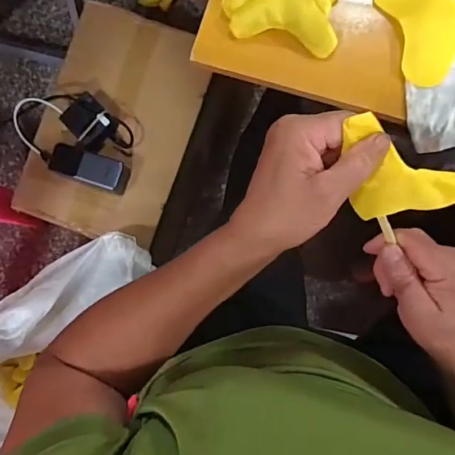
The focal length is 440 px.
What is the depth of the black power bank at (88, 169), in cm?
77.7
